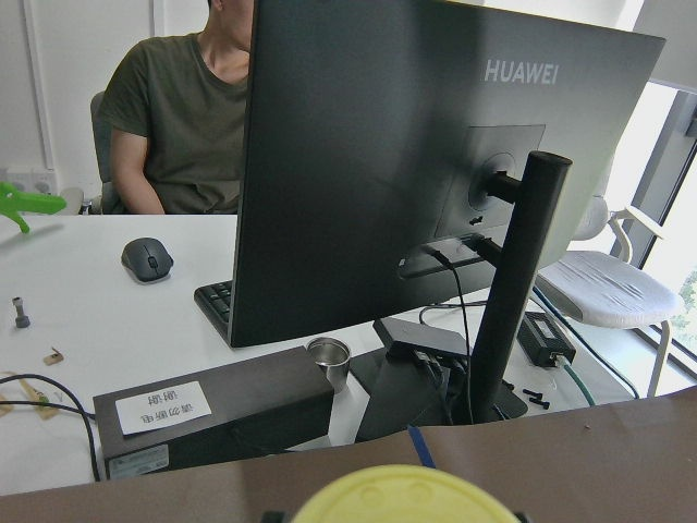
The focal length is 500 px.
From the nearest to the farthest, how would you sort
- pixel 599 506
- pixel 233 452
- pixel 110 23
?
1. pixel 599 506
2. pixel 233 452
3. pixel 110 23

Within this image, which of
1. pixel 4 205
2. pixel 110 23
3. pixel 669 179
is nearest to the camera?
pixel 4 205

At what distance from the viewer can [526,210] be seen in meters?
0.477

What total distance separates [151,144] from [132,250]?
1.749 feet

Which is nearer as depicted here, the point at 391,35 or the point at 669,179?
the point at 391,35

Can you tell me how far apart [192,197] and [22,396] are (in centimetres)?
77.4

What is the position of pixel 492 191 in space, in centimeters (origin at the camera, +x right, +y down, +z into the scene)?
(14.7, -7.0, 51.7)

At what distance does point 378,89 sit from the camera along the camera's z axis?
39.7 cm

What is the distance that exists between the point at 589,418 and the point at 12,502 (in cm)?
49.4

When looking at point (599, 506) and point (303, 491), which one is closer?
point (303, 491)

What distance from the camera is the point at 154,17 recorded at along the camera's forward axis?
73.58 inches

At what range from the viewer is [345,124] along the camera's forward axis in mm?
398

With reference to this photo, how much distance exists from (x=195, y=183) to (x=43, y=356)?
2.364 feet

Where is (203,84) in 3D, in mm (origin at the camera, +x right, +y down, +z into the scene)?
(-358, -429, 1230)

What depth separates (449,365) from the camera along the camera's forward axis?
2.120 feet

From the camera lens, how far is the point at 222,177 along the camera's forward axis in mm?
1304

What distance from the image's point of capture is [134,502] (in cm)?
36.0

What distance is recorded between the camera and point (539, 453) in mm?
450

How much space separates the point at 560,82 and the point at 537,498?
0.392 m

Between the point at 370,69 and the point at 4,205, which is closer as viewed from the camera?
the point at 370,69

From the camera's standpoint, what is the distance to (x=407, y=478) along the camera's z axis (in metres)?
0.160

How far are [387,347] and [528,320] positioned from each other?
26.1 cm

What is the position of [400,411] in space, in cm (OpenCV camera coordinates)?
(5.6, 17.0, 56.4)
